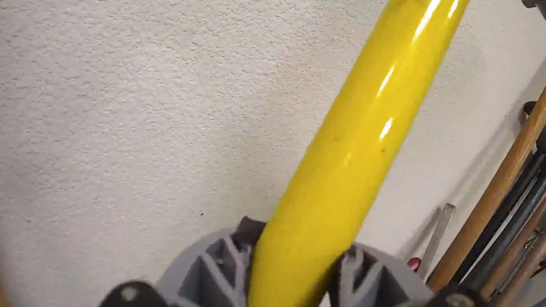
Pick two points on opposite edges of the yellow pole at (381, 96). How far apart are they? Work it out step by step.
Real size ≈ 2.4 cm
Endpoints: (347, 79), (415, 114)
Size in pixels = √((415 − 347)² + (114 − 79)²) = 76 px
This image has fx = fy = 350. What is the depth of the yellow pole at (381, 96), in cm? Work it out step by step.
Depth = focal length × real size ÷ size in pixels = 350 × 2.4 ÷ 76 = 11.1 cm
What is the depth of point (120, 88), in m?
0.28
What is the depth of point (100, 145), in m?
0.29
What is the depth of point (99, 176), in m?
0.30
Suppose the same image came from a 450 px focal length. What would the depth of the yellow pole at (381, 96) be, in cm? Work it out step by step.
Depth = focal length × real size ÷ size in pixels = 450 × 2.4 ÷ 76 = 14.2 cm
